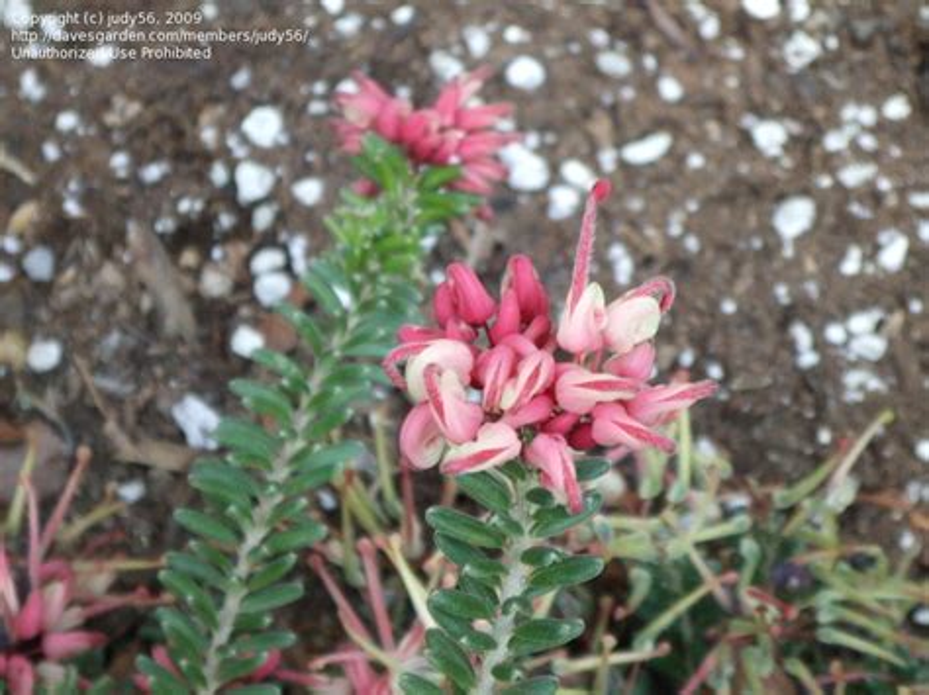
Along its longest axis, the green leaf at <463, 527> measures 11mm.
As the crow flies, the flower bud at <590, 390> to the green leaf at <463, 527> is 34mm.
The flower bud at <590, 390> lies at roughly 237mm from the camera.
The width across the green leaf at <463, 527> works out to 3mm.
